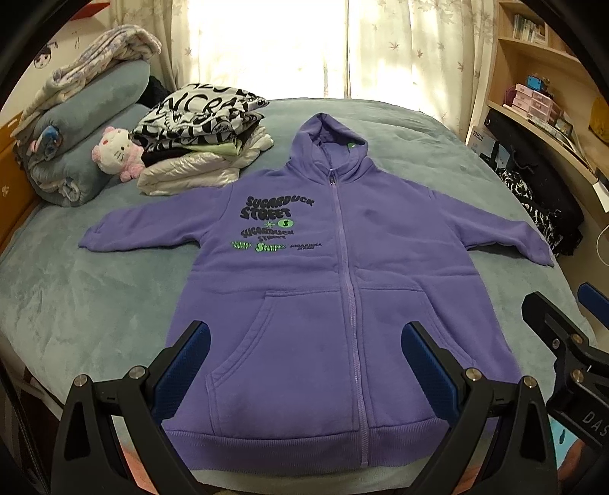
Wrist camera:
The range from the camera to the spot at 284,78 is 1053 millimetres.
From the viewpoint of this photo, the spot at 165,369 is 68 millimetres away.
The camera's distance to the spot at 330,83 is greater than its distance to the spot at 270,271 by 719 millimetres.
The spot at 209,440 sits 165 millimetres from the camera.
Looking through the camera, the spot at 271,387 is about 217 millimetres away.
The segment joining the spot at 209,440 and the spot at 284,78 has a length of 1494 millimetres.
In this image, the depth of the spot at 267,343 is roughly 256 millimetres.
